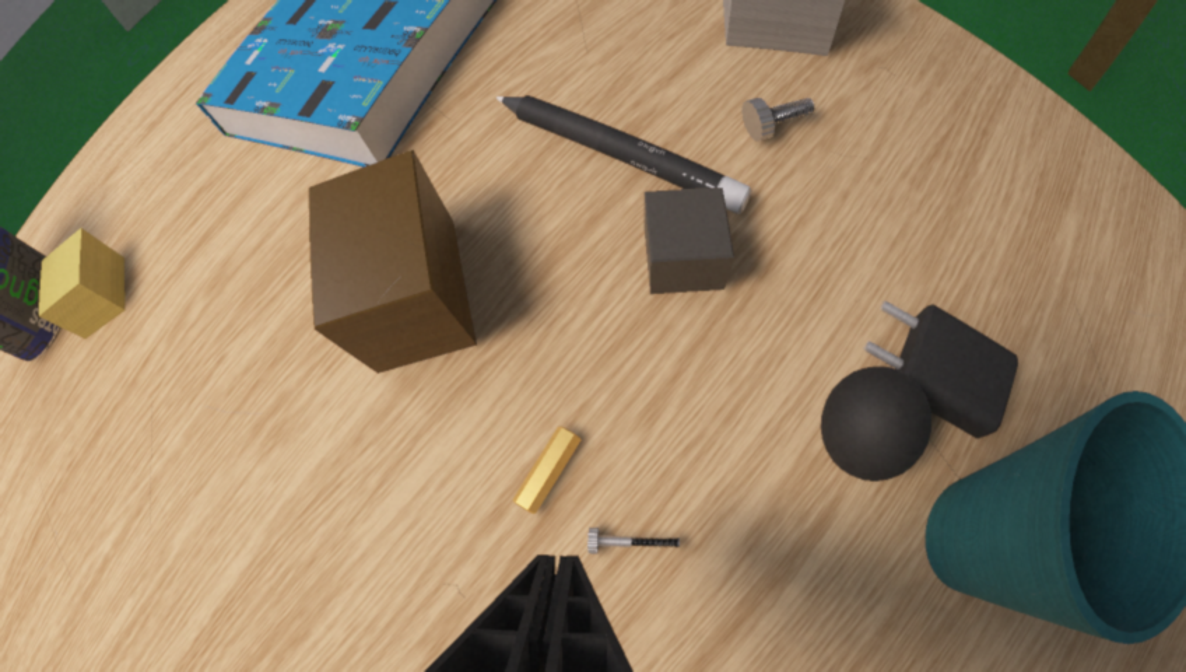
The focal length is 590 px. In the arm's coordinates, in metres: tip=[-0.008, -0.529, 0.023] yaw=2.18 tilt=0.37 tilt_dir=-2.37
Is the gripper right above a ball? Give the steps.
Ball: pixel (876, 423)
Spot straight below the gripper: (588, 565)
Error right in the image ≈ 0.093 m
Error up in the image ≈ 0.041 m
Image right, in the arm's axes = (cos(yaw), sin(yaw)) = (cos(2.18), sin(2.18)) = (-0.572, 0.820)
Image up, in the arm's axes = (-sin(yaw), cos(yaw)) = (-0.820, -0.572)
Move = error right × image right + error up × image up = 0.093 × (-0.572, 0.820) + 0.041 × (-0.820, -0.572) = (-0.087, 0.053) m
Goal = tip + move = (-0.008, -0.529) + (-0.087, 0.053) = (-0.095, -0.476) m
Distance to move = √((-0.087)² + 0.053²) = 0.102 m
Lined up (within 0.02 m)? 0.102 ≥ 0.02, so no
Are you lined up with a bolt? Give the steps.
Bolt: pixel (625, 541)
Spot straight below the gripper: (588, 565)
Error right in the image ≈ 0.014 m
Error up in the image ≈ 0.009 m
Image right, in the arm's axes = (cos(yaw), sin(yaw)) = (cos(2.18), sin(2.18)) = (-0.572, 0.820)
Image up, in the arm's axes = (-sin(yaw), cos(yaw)) = (-0.820, -0.572)
Move = error right × image right + error up × image up = 0.014 × (-0.572, 0.820) + 0.009 × (-0.820, -0.572) = (-0.015, 0.006) m
Goal = tip + move = (-0.008, -0.529) + (-0.015, 0.006) = (-0.023, -0.523) m
Distance to move = √((-0.015)² + 0.006²) = 0.016 m
Lined up (within 0.02 m)? 0.016 < 0.02, so yes
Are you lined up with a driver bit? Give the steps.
Driver bit: pixel (546, 469)
Spot straight below the gripper: (588, 565)
Error right in the image ≈ -0.015 m
Error up in the image ≈ 0.033 m
Image right, in the arm's axes = (cos(yaw), sin(yaw)) = (cos(2.18), sin(2.18)) = (-0.572, 0.820)
Image up, in the arm's axes = (-sin(yaw), cos(yaw)) = (-0.820, -0.572)
Move = error right × image right + error up × image up = -0.015 × (-0.572, 0.820) + 0.033 × (-0.820, -0.572) = (-0.018, -0.031) m
Goal = tip + move = (-0.008, -0.529) + (-0.018, -0.031) = (-0.026, -0.560) m
Distance to move = √((-0.018)² + (-0.031)²) = 0.036 m
Lined up (within 0.02 m)? 0.036 ≥ 0.02, so no
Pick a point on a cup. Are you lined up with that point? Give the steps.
Cup: pixel (1112, 524)
Spot straight below the gripper: (588, 565)
Error right in the image ≈ 0.175 m
Error up in the image ≈ -0.003 m
Image right, in the arm's axes = (cos(yaw), sin(yaw)) = (cos(2.18), sin(2.18)) = (-0.572, 0.820)
Image up, in the arm's axes = (-sin(yaw), cos(yaw)) = (-0.820, -0.572)
Move = error right × image right + error up × image up = 0.175 × (-0.572, 0.820) + (-0.003) × (-0.820, -0.572) = (-0.098, 0.145) m
Goal = tip + move = (-0.008, -0.529) + (-0.098, 0.145) = (-0.106, -0.384) m
Distance to move = √((-0.098)² + 0.145²) = 0.175 m
Lined up (within 0.02 m)? 0.175 ≥ 0.02, so no
